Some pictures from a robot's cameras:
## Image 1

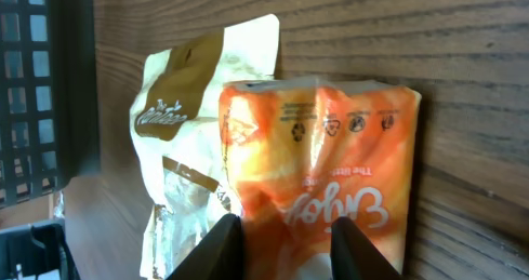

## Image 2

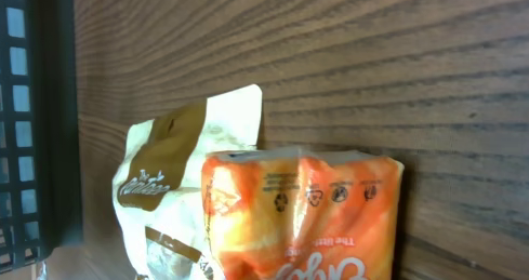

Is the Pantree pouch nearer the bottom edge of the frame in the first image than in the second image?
no

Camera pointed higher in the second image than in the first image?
yes

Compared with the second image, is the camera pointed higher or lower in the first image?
lower

